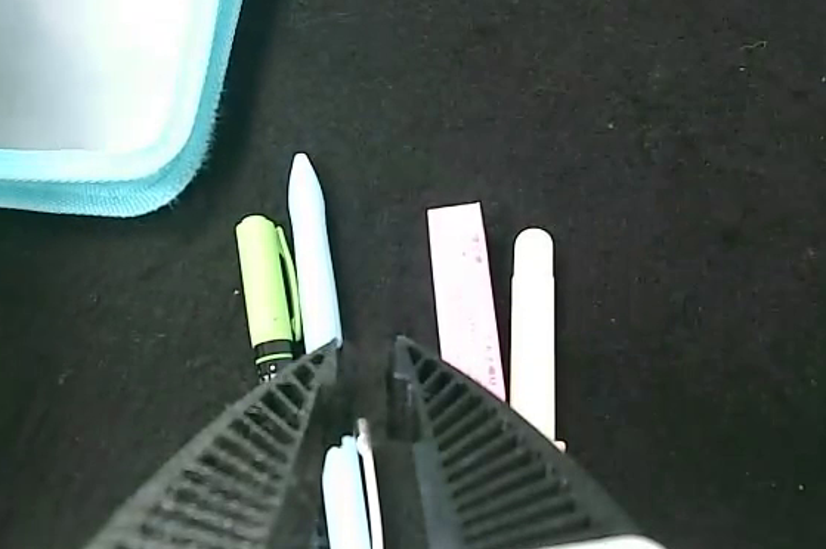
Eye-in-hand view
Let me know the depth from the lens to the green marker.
About 19.8 centimeters.

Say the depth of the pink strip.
About 19.5 centimeters.

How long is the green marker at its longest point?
Roughly 4.6 centimeters.

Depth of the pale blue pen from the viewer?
I'd estimate 20.4 centimeters.

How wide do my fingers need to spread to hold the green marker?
1.6 centimeters

